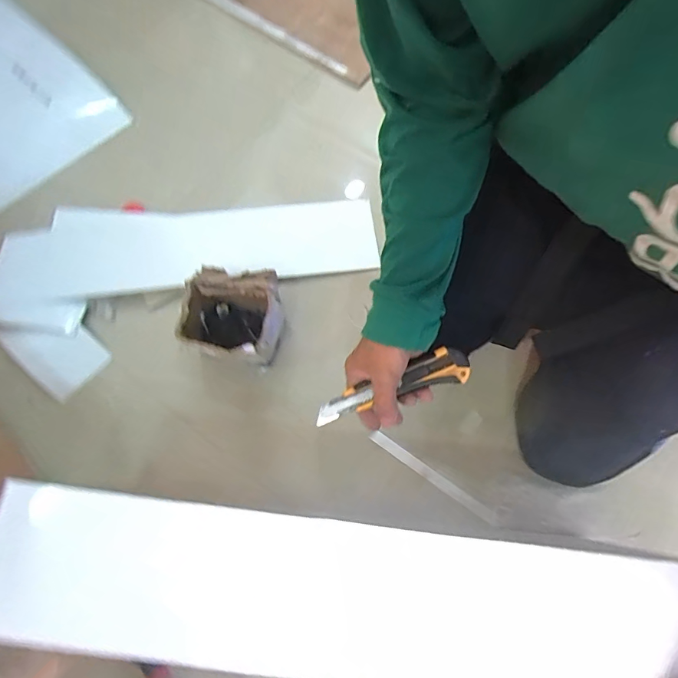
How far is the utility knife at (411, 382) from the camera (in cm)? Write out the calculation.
Edge pixels: (318, 410), (469, 364)
Physical span parallel to the image plane ≈ 16.8 cm
Span in the image = sqrt((469 - 318)^2 + (410 - 364)^2) = 158 px
Focal length ≈ 430 px
Distance from the camera = focal length * physical span / span in the image = 430 * 16.8 / 158 = 45.7 cm
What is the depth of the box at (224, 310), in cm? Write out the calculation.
Edge pixels: (176, 327), (285, 327)
Physical span parallel to the image plane ≈ 17.0 cm
Span in the image = 285 - 176 = 109 px
Distance from the camera = focal length * physical span / span in the image = 430 * 17.0 / 109 = 67.1 cm
